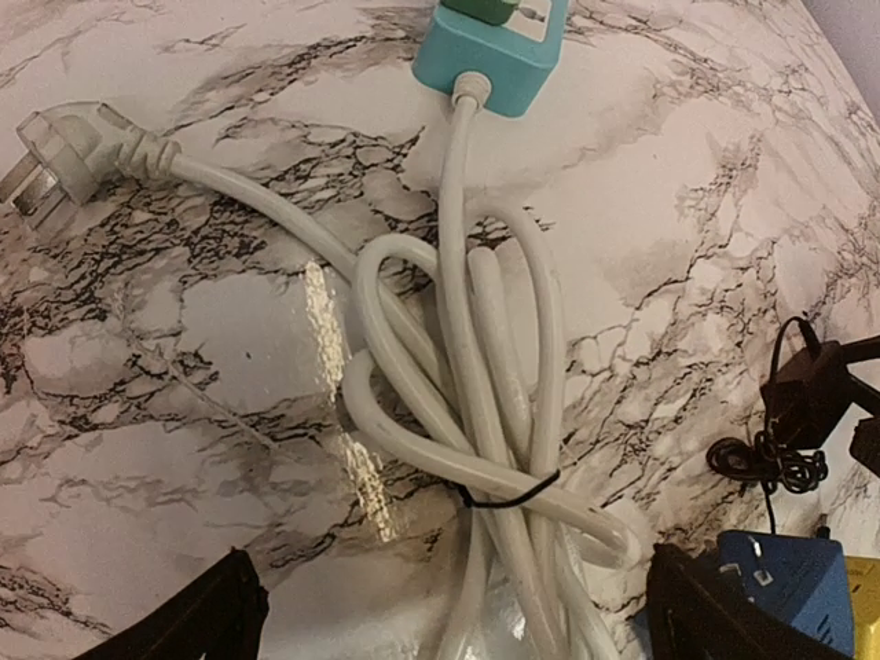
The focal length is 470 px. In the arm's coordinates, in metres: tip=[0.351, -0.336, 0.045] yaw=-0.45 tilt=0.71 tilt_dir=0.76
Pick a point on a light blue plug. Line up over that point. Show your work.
Light blue plug: at (514, 54)
Going straight down, the gripper lands at: (417, 546)
Error right in the picture ≈ 0.026 m
Error up in the picture ≈ 0.159 m
Picture right, in the arm's axes = (cos(yaw), sin(yaw)) = (cos(-0.45), sin(-0.45)) = (0.900, -0.435)
Picture up, in the arm's axes = (-sin(yaw), cos(yaw)) = (0.435, 0.900)
Move = error right × picture right + error up × picture up = 0.026 × (0.900, -0.435) + 0.159 × (0.435, 0.900) = (0.093, 0.132) m
Goal = tip + move = (0.351, -0.336) + (0.093, 0.132) = (0.444, -0.204) m
Length of the move = √(0.093² + 0.132²) = 0.161 m
Lined up to begin with (within 0.02 m)? 0.161 ≥ 0.02, so no
